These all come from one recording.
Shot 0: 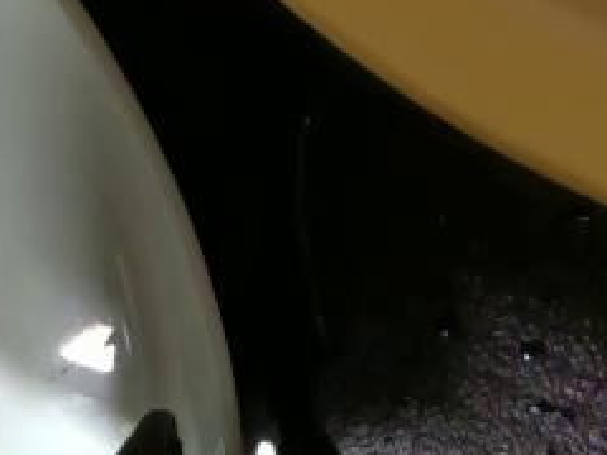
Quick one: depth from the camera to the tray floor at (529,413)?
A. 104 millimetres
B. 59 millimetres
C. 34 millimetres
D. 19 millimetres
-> A
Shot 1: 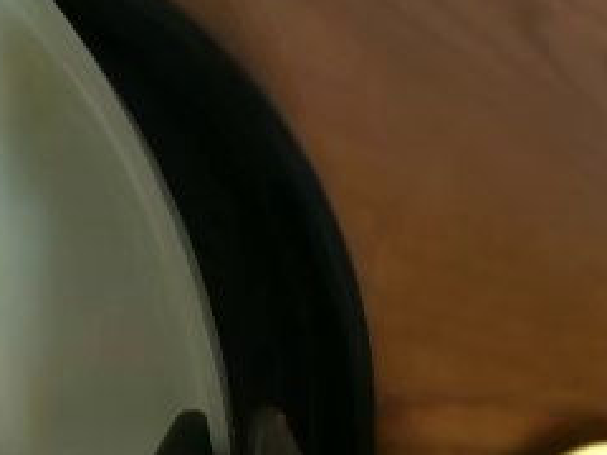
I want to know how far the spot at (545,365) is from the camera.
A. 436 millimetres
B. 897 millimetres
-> A
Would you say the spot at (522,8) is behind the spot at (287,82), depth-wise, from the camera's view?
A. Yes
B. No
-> A
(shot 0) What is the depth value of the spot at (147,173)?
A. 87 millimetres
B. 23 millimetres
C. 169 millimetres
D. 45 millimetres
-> A
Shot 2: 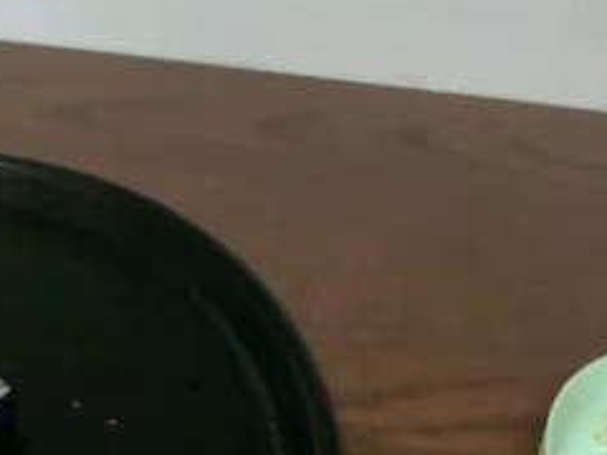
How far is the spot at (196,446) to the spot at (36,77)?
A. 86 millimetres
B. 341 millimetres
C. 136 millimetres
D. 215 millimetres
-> B
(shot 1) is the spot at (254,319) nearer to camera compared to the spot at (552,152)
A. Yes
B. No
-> A
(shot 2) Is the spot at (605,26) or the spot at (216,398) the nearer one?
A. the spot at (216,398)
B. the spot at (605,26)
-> A
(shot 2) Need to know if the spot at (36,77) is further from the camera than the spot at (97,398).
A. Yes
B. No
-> A
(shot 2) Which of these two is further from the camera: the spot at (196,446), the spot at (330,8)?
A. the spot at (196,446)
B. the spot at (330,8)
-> B
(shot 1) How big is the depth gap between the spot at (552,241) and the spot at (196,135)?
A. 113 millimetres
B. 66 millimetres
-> A
